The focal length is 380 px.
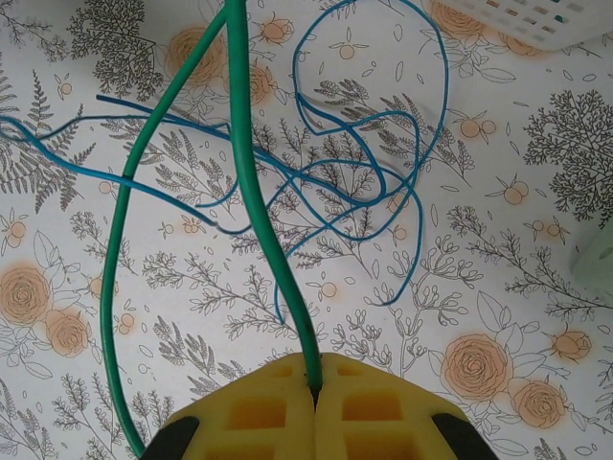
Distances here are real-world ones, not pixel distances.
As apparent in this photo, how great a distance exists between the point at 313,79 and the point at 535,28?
0.404 feet

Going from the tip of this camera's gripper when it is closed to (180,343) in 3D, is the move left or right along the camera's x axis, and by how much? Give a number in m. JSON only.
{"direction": "left", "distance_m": 0.082}

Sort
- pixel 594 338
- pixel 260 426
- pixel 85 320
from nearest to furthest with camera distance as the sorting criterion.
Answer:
pixel 260 426 < pixel 594 338 < pixel 85 320

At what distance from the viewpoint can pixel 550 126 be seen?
0.221 metres

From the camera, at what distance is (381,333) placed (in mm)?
224

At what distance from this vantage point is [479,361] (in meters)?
0.218

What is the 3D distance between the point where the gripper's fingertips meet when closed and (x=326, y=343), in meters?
0.138

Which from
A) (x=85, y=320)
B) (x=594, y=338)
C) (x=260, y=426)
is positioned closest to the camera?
(x=260, y=426)

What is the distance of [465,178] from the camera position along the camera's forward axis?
0.224 meters

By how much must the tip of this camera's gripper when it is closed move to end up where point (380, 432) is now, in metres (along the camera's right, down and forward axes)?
(0.010, -0.003, -0.034)

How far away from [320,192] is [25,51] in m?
0.224

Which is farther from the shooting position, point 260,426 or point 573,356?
point 573,356

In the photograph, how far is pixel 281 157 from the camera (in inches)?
9.21

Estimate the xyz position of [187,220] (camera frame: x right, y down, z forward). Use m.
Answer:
(-0.077, -0.006, 0.237)

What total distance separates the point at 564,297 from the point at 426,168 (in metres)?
0.110

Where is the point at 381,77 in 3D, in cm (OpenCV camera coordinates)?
(4.5, -9.4, 23.1)

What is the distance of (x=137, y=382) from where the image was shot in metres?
0.235

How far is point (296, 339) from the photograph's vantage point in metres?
0.228

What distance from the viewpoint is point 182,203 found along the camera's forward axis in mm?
238

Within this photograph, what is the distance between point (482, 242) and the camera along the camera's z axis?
0.726 ft

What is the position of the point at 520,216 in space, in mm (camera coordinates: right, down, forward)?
(125, -8, 220)

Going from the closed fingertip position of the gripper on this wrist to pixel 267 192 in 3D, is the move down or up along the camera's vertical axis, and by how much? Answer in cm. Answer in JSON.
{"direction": "up", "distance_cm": 5.9}

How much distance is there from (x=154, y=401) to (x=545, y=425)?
235 mm

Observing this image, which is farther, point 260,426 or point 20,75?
point 20,75

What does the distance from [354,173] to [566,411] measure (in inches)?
7.26

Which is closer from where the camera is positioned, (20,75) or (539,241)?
(539,241)

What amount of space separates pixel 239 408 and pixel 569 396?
226 mm
